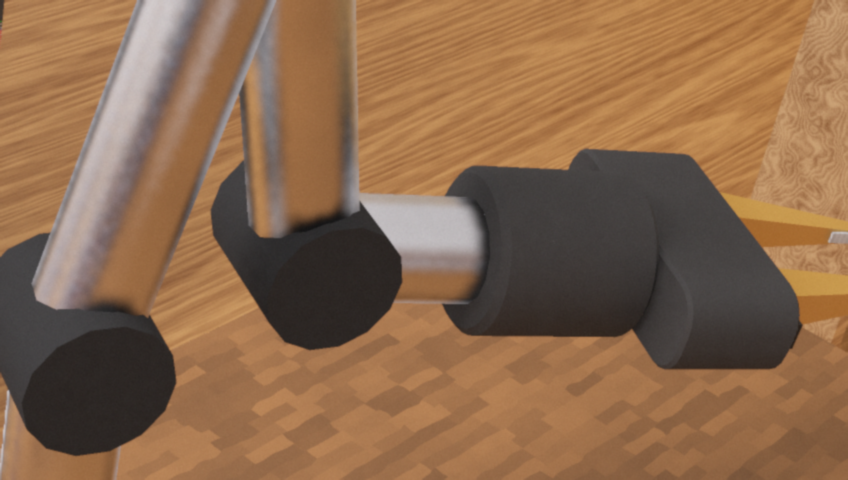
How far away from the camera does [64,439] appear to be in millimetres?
714

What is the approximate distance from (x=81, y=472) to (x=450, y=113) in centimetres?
228.9

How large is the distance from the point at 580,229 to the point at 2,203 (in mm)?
1862

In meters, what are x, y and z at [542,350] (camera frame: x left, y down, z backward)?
(-0.064, 0.059, -1.088)

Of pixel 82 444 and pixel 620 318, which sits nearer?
pixel 82 444

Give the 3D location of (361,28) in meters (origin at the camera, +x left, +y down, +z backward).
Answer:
(0.099, -0.334, -3.189)

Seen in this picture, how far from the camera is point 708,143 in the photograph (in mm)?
3084

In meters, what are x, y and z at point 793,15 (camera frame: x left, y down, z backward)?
(-0.651, -0.395, -3.562)

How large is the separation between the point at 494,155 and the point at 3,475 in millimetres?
2197

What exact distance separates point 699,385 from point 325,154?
0.418 m

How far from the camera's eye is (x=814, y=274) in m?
0.865

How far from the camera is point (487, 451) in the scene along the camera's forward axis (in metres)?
1.003

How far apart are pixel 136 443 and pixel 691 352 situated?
289 mm

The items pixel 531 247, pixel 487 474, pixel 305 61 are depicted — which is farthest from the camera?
pixel 487 474

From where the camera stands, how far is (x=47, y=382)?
0.696 meters

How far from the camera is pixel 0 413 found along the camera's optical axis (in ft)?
7.263

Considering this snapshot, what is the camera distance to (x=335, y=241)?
0.756 metres

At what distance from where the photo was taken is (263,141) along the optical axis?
72.8cm

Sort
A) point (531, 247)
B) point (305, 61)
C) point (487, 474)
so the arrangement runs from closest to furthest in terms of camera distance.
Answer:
point (305, 61), point (531, 247), point (487, 474)

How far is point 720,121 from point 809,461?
2143 millimetres

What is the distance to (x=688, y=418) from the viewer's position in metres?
1.061

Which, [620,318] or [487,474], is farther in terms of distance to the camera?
[487,474]

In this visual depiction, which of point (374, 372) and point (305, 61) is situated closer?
point (305, 61)
